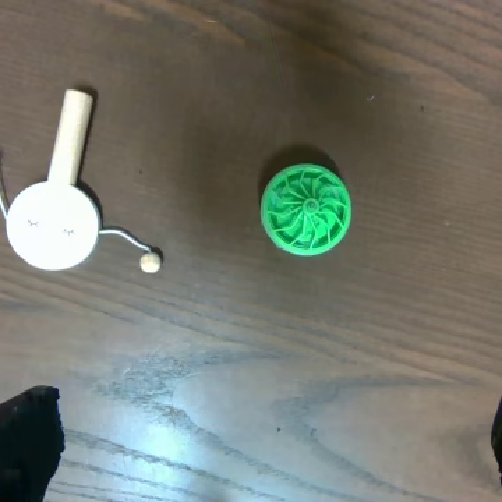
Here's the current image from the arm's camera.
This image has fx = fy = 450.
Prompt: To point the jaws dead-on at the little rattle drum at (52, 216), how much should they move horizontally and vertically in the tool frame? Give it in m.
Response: left 0.124 m; down 0.023 m

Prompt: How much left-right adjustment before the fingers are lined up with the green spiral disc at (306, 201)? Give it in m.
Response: right 0.020 m

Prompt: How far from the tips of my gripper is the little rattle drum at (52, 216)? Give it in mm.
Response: 210 mm

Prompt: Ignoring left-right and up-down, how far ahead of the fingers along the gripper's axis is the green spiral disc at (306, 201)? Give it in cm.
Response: 16.8 cm

